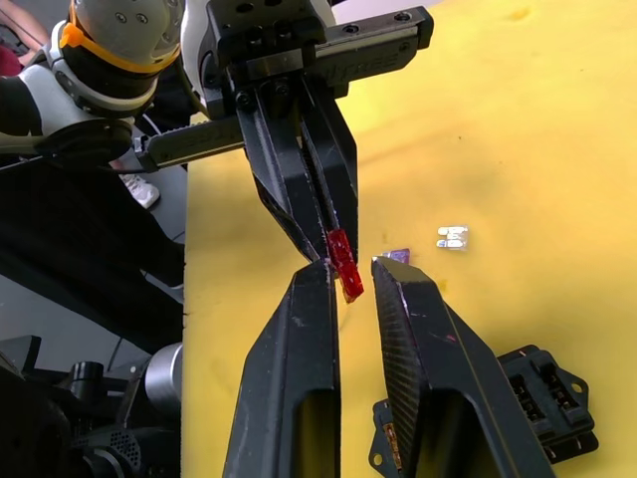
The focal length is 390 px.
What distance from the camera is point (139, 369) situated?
0.41 meters

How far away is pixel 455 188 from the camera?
27.6cm

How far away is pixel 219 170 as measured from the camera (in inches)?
14.73

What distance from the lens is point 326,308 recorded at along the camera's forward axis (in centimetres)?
7.2

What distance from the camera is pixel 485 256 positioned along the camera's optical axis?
24.1cm

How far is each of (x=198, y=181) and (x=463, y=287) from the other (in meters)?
0.26

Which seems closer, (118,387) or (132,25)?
(132,25)

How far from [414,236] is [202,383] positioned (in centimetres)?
17.3

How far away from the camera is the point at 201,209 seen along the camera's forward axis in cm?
35.2

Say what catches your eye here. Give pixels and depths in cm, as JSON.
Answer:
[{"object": "red fuse", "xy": [343, 267], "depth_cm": 9.7}]

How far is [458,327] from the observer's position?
0.227 ft

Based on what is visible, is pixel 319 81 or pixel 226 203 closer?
pixel 319 81

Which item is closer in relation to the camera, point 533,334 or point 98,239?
point 533,334

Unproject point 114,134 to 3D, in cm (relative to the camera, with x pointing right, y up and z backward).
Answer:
(-15.7, 7.9, -29.4)

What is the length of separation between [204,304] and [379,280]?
22.5 centimetres

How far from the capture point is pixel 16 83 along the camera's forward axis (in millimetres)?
258

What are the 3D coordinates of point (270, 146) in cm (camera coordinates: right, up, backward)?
(-1.6, 2.9, -12.5)

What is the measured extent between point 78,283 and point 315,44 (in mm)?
903
